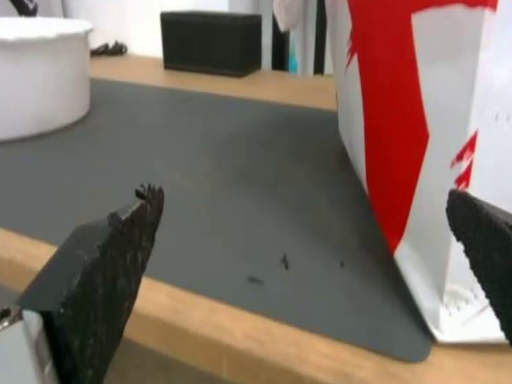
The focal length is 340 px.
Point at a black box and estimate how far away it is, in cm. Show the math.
Location: (203, 42)
Edge pixels: (162, 42), (260, 45)
Apparent size = √((260 - 162)² + (45 - 42)²) = 98 px
Physical size ≈ 22.6 cm
Depth = focal length × physical size / apparent size = 340 × 22.6 / 98 = 78.4 cm
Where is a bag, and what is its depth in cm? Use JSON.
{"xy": [471, 52], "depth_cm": 14.8}
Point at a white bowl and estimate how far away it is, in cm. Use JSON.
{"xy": [15, 71], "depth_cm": 37.0}
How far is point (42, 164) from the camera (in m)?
0.386
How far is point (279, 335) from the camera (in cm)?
20.9
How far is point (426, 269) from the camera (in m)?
0.195
